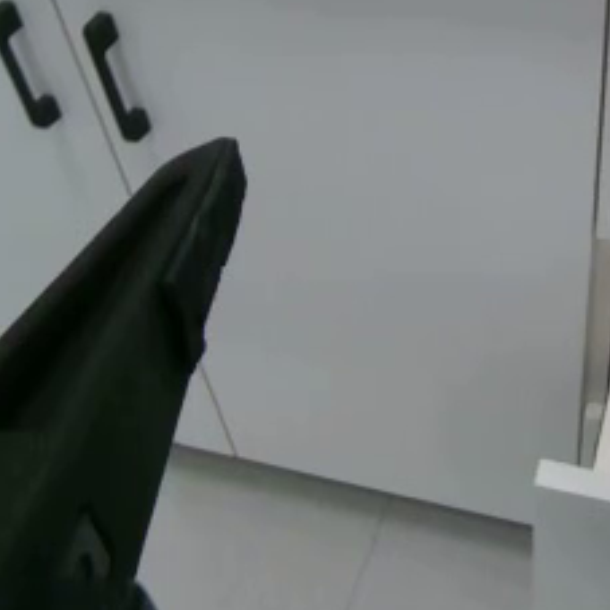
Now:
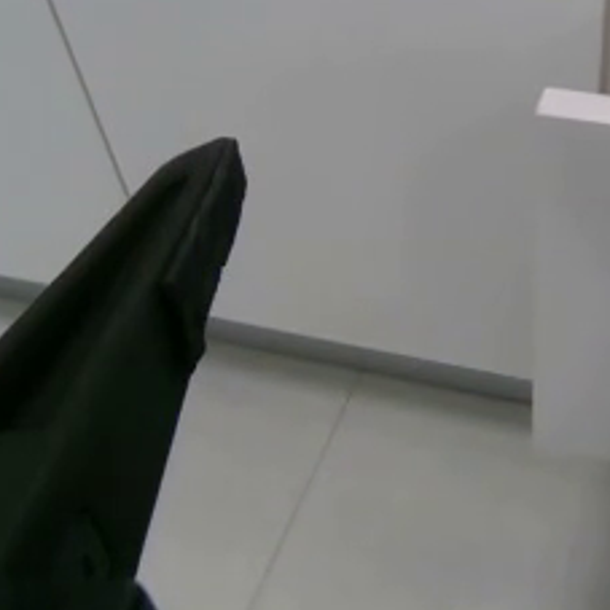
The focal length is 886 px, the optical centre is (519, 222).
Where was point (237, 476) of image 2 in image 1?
[290, 592]
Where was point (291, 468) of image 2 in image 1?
[334, 585]
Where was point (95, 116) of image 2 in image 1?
hidden
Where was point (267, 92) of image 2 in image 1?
[326, 330]
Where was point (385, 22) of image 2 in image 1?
[421, 298]
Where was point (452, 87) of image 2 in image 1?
[471, 339]
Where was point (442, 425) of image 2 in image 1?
[456, 547]
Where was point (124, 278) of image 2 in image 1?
on the gripper
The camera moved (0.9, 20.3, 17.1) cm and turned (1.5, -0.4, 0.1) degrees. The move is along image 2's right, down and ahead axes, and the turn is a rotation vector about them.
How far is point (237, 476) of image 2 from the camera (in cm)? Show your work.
In image 1: (290, 592)
Lens distortion: small
Without the rotation = (290, 592) rotated by (-1.5, 0.4, -0.1) degrees = (295, 619)
Disparity in y = 619 - 476 = 143 px
Pixels from centre = 619 - 222 = 397 px
Depth = (focal length * move down - pixels from centre * move ahead) / disparity = (886 * 20.3 - 397 * 17.1) / 143 = (17985.8 - 6788.7) / 143 = 11197.1 / 143 = 78.3 cm
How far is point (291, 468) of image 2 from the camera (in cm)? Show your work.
In image 1: (334, 585)
Lens distortion: small
Without the rotation = (334, 585) rotated by (-1.5, 0.4, -0.1) degrees = (339, 612)
Disparity in y = 612 - 468 = 144 px
Pixels from centre = 612 - 222 = 390 px
Depth = (focal length * move down - pixels from centre * move ahead) / disparity = (886 * 20.3 - 390 * 17.1) / 144 = (17985.8 - 6669) / 144 = 11316.8 / 144 = 78.6 cm
